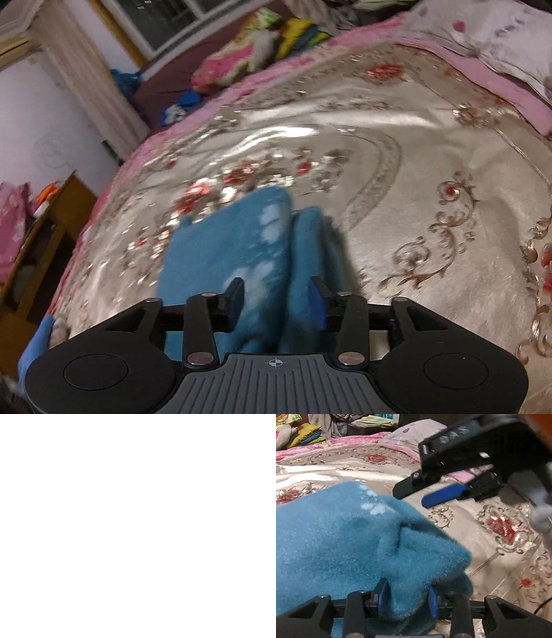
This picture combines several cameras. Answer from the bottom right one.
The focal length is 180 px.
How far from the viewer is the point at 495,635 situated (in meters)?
0.055

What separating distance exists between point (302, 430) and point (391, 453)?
1.240 meters

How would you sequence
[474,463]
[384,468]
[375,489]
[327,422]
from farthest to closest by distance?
1. [327,422]
2. [384,468]
3. [375,489]
4. [474,463]

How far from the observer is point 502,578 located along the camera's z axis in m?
0.275

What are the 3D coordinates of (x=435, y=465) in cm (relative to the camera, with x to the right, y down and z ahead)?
(1.7, -4.9, 14.3)

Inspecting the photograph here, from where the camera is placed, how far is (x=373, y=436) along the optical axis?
3.811 ft

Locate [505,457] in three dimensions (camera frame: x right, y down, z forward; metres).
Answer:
(0.076, -0.058, 0.132)

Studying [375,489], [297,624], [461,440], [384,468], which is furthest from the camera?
[384,468]

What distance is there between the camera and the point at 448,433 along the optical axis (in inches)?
4.79

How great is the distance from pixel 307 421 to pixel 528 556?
86.58 inches

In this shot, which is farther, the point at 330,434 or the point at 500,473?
the point at 330,434

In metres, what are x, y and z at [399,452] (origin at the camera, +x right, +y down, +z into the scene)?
(-0.066, -0.359, 0.845)

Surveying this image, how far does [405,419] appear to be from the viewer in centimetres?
133.1

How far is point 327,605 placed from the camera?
0.080 metres

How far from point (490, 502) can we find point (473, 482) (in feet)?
1.136

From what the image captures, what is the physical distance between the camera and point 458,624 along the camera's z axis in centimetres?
6.7

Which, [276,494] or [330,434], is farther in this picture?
[330,434]

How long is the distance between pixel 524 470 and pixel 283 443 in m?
1.711

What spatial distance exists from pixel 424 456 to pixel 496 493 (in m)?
0.103

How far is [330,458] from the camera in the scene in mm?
691

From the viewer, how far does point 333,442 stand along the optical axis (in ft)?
3.278

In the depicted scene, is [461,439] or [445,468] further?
[445,468]

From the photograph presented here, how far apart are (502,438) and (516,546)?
1.052ft
